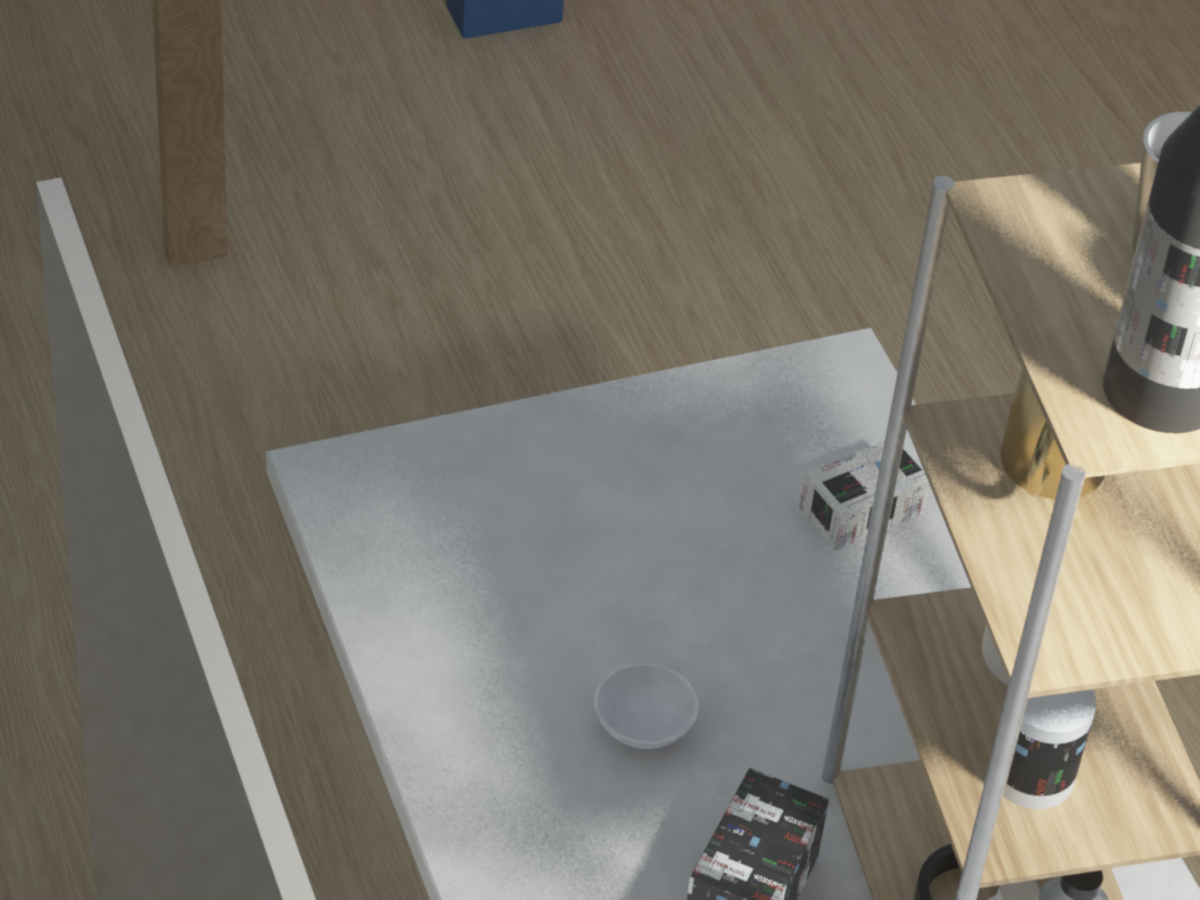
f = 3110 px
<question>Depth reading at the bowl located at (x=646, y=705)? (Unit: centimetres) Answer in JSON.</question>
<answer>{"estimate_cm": 256}</answer>
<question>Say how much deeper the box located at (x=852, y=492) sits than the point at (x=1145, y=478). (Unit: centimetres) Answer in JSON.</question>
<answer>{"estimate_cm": 50}</answer>
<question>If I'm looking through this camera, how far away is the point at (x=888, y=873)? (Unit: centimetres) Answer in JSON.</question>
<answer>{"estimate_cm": 245}</answer>
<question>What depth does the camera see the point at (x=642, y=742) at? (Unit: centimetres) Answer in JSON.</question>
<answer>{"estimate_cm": 250}</answer>
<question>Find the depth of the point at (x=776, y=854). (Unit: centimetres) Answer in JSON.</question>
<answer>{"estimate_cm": 237}</answer>
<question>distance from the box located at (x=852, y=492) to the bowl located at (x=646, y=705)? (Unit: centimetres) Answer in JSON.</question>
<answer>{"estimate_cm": 28}</answer>
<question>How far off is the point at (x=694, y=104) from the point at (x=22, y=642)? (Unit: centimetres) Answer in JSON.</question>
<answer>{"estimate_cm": 122}</answer>
